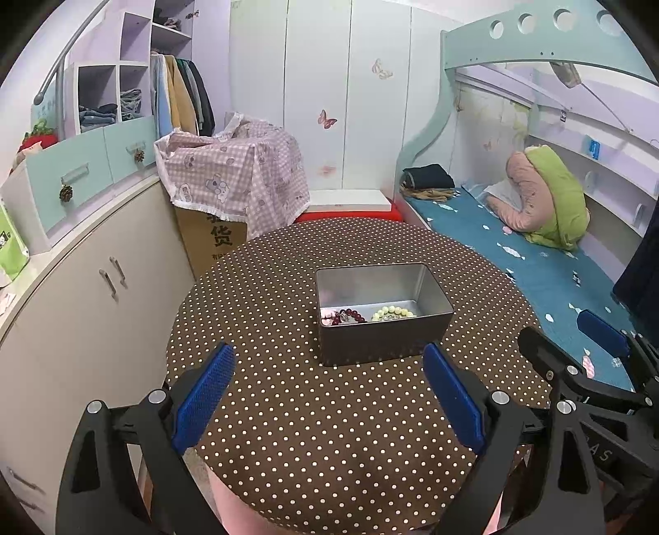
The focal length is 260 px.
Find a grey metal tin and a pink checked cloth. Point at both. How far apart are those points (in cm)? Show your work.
Grey metal tin: pixel (382, 341), depth: about 25.6 cm
Pink checked cloth: pixel (234, 181), depth: about 89.7 cm
Difference in the image plane: about 61.2 cm
Depth difference = 89.7 - 25.6 = 64.1 cm
Distance = sqrt(difference in the image plane^2 + depth difference^2) = sqrt(61.2^2 + 64.1^2) = 88.6 cm
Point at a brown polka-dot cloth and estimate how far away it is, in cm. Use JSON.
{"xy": [329, 431], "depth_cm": 21.2}
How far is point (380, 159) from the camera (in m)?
1.61
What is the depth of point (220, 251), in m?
1.14
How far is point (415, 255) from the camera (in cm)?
45.8
